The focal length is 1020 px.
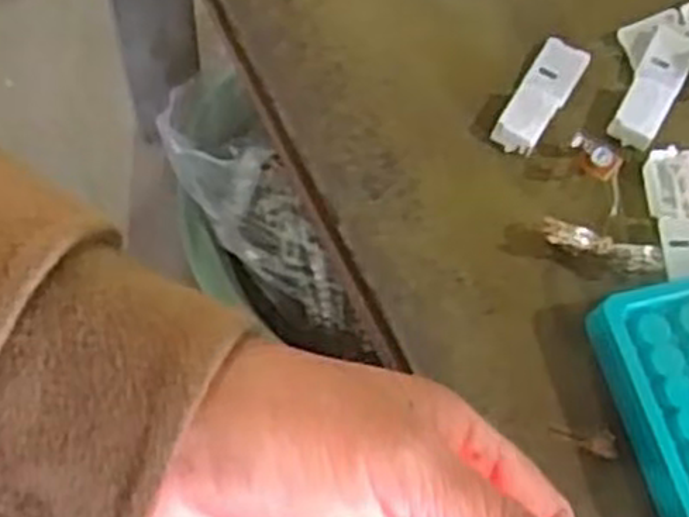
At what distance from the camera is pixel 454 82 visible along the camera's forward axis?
0.412 meters

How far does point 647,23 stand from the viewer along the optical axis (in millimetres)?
422

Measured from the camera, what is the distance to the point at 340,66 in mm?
412

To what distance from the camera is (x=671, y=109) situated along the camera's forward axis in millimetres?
410

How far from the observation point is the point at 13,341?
0.783ft

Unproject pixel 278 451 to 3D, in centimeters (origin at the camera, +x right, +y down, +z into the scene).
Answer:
(-1.5, 4.3, 23.0)

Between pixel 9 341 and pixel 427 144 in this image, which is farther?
pixel 427 144

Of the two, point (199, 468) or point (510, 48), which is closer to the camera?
point (199, 468)

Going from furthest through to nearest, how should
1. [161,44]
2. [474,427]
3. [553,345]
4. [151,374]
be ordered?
1. [161,44]
2. [553,345]
3. [474,427]
4. [151,374]

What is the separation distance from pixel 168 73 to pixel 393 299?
0.748 meters

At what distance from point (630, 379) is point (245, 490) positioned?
0.170m

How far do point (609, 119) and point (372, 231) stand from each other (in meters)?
0.107

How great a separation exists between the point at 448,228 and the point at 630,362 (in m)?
0.083

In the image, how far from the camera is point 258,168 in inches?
40.00

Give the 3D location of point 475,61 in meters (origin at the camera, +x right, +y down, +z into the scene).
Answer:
(0.054, -0.081, 0.416)

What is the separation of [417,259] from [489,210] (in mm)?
36

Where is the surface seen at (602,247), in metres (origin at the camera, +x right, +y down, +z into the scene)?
(0.094, -0.004, 0.374)

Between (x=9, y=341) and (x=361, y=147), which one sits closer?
(x=9, y=341)

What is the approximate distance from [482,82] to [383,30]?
0.047m

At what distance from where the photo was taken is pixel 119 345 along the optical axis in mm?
236

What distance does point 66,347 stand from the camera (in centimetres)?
23.7

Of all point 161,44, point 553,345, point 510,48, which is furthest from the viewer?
point 161,44

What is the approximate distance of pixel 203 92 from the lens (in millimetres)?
999
